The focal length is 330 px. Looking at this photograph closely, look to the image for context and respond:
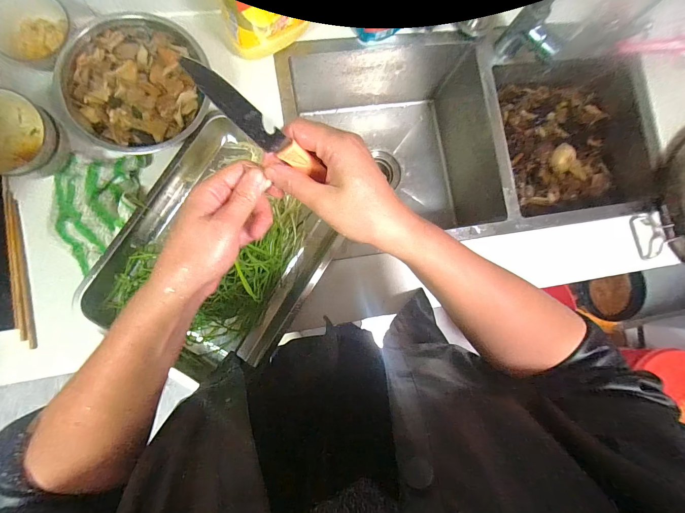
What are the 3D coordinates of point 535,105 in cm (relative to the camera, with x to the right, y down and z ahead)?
(42.3, -33.2, 71.8)

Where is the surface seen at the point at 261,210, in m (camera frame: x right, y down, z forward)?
(-0.072, -0.041, 0.290)

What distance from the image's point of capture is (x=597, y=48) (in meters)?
0.670

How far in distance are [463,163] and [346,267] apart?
38.6 cm

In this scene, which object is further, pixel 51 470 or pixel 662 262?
pixel 662 262

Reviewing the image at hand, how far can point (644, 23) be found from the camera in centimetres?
61.7

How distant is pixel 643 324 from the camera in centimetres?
139.9

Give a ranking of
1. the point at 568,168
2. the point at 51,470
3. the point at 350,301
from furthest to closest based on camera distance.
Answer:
the point at 568,168 → the point at 350,301 → the point at 51,470

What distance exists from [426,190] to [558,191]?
0.921 feet

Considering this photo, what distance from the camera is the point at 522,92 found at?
716 millimetres

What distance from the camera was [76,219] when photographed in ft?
1.652

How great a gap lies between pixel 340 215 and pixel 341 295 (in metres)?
0.345

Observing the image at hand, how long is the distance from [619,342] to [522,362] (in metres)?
1.518

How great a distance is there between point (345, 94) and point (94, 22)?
0.455 metres

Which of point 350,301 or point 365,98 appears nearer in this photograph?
point 350,301

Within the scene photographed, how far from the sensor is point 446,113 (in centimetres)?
75.5

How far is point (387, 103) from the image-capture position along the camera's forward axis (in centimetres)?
80.2

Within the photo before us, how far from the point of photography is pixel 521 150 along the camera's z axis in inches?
28.32

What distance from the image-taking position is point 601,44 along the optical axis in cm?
66.3

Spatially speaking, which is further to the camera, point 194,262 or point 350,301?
point 350,301

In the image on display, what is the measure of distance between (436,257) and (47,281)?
2.106 ft

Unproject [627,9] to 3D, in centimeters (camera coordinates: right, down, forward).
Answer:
(53.5, -46.4, 61.2)

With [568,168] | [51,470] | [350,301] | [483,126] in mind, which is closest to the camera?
[51,470]
